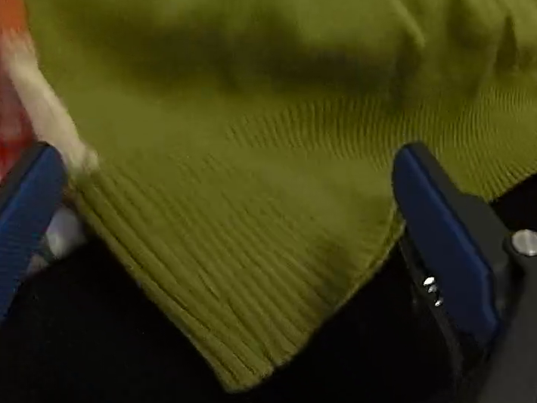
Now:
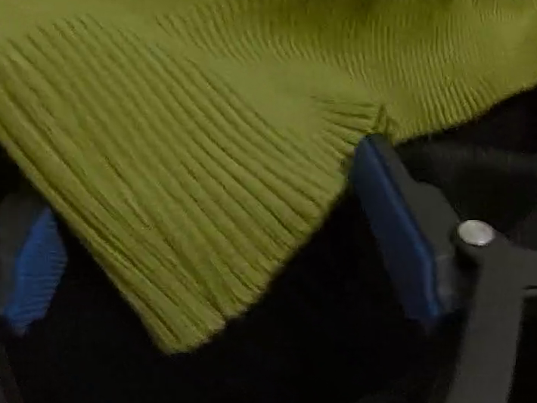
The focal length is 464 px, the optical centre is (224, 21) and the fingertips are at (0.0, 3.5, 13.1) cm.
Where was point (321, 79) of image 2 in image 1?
[359, 175]
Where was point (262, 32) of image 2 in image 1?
[309, 135]
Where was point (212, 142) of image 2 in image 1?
[269, 235]
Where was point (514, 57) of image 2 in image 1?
[534, 140]
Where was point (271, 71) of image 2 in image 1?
[318, 170]
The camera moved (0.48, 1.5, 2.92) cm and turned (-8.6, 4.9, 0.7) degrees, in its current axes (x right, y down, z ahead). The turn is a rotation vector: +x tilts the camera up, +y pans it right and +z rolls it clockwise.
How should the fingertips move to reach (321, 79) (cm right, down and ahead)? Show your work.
In image 1: (359, 175)
Lens distortion: too large to triangulate
Estimated depth ≈ 14.0 cm
Right of the camera = (x - centre x) × depth / focal length = (321 - 224) × 14.0 / 464 = 2.9 cm
Down from the camera = (y - centre y) × depth / focal length = (79 - 21) × 14.0 / 464 = 1.8 cm
Offset = (right, down, depth) - fingertips = (2.9, 1.8, 14.0) - (0.0, 3.5, 13.1) = (2.9, -1.7, 0.9) cm
If I closed now, would that point be between the fingertips? maybe
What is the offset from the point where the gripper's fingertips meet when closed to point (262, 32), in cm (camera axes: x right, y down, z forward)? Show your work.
In image 1: (309, 135)
Lens distortion: too large to triangulate
Estimated depth ≈ 14.1 cm
Right of the camera = (x - centre x) × depth / focal length = (262 - 224) × 14.1 / 464 = 1.2 cm
Down from the camera = (y - centre y) × depth / focal length = (32 - 21) × 14.1 / 464 = 0.3 cm
Offset = (right, down, depth) - fingertips = (1.2, 0.3, 14.1) - (0.0, 3.5, 13.1) = (1.2, -3.2, 1.0) cm
If I closed now, would that point be between the fingertips? no
